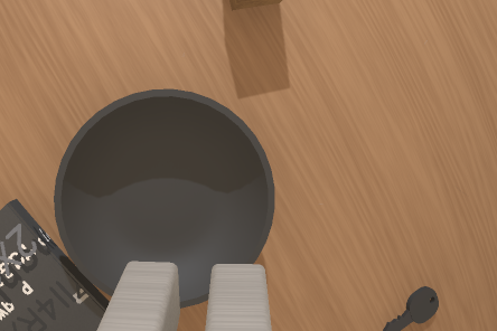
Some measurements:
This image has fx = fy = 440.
Tell me which is closer to the gripper: the bowl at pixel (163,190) or the spot at pixel (348,32). Answer in a sentence.
=> Of the bowl and the spot at pixel (348,32), the one with less distance to the fingertips is the bowl.
After going 180 mm forward, am I still short of the key? (yes/no)
=> No
How far above or below the gripper's pointing line does the key sit in the in-hand camera? Answer in a sentence.
=> For the arm to point straight at the key, its up/down shift in the gripper's own frame is 76 mm down.
Horizontal and vertical move so the jaws point at the spot at pixel (226,126)? Answer in a sentence.
=> The end effector points straight at the spot at pixel (226,126) after shifting 6 mm right and 27 mm up.
Looking at this photo, what's the depth of the spot at pixel (226,126)? Answer in a sentence.
=> The camera depth at the spot at pixel (226,126) is 182 mm.
